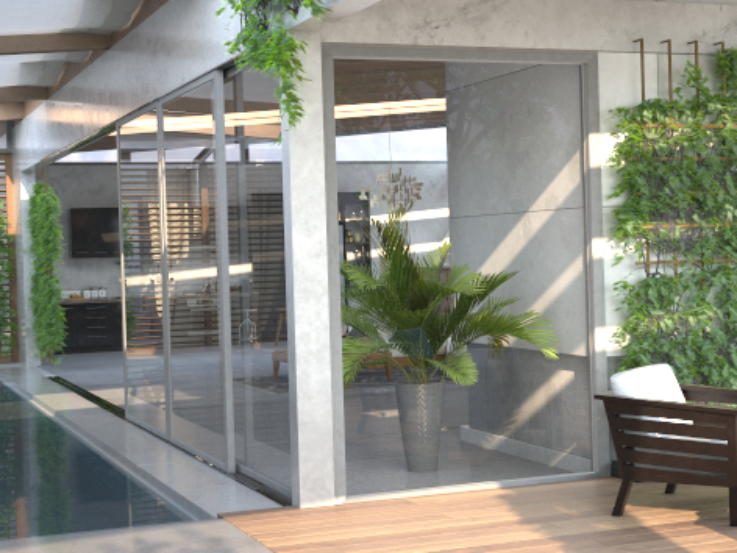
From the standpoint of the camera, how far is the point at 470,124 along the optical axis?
8.31 m

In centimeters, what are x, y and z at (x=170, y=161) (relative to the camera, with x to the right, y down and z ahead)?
(-152, -89, 1073)

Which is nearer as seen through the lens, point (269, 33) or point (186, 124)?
point (269, 33)

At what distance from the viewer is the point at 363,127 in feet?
26.5

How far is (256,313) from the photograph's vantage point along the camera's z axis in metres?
8.93

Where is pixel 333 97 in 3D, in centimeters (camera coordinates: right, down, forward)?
(-20, -103, 795)

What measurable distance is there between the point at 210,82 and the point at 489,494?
3467 millimetres

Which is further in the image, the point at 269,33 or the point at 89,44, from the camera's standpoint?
the point at 89,44

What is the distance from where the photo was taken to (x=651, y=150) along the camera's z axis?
857 centimetres

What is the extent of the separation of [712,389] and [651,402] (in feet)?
2.40

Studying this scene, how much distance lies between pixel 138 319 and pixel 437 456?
463 centimetres

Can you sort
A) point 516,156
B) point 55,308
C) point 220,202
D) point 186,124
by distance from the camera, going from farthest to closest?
point 55,308 > point 186,124 > point 220,202 > point 516,156

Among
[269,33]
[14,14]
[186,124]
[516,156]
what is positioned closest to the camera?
[269,33]

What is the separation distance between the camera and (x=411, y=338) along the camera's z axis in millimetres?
8183

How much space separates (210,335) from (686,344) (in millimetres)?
3301

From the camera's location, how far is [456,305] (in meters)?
8.29

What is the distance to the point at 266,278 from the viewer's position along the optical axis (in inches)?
343

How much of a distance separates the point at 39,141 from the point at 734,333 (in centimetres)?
1114

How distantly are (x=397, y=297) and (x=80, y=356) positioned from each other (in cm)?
1386

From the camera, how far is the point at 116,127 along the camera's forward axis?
12767 mm

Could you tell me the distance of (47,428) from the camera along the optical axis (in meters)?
12.8

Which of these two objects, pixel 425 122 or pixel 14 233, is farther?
pixel 14 233

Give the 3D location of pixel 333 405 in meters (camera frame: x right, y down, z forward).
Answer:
(-0.20, 0.74, 7.97)
